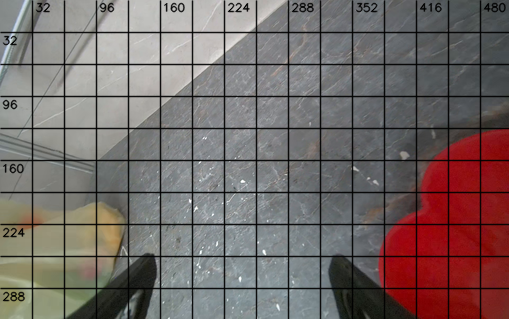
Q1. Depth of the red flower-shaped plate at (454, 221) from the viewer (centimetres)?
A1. around 13.9 centimeters

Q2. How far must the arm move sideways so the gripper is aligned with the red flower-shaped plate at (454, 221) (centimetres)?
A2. right 16.6 centimeters

